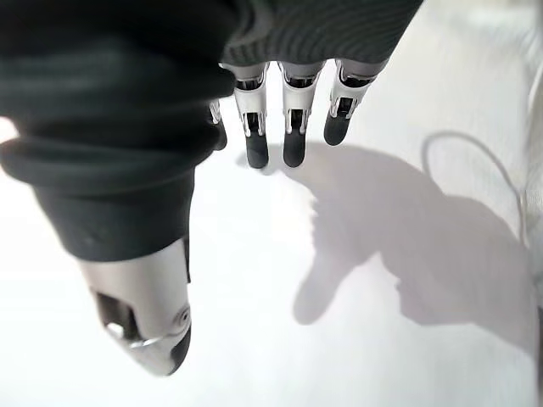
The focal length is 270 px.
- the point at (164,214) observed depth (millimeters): 62
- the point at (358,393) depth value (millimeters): 186
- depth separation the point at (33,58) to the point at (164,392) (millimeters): 139
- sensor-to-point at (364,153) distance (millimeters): 231
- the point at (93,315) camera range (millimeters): 190
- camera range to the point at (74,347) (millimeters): 184
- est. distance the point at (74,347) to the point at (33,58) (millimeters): 204
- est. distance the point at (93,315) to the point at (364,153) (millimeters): 245
